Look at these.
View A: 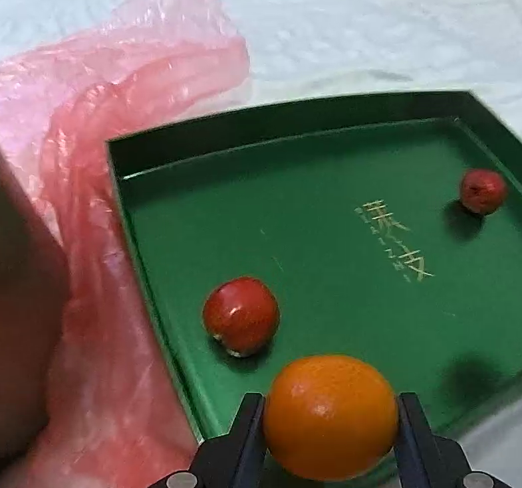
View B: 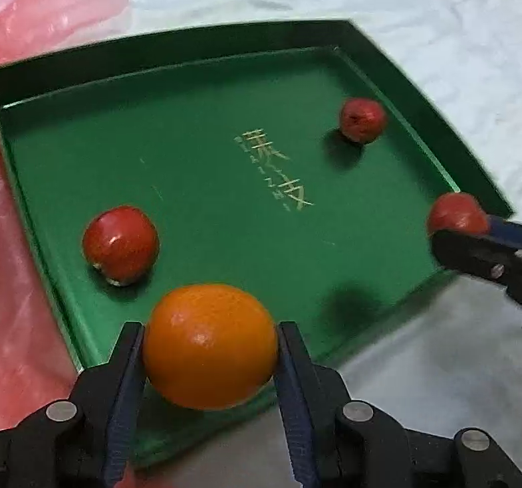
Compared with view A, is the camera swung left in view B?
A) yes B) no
B)
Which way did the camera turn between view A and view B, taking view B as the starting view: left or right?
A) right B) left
B)
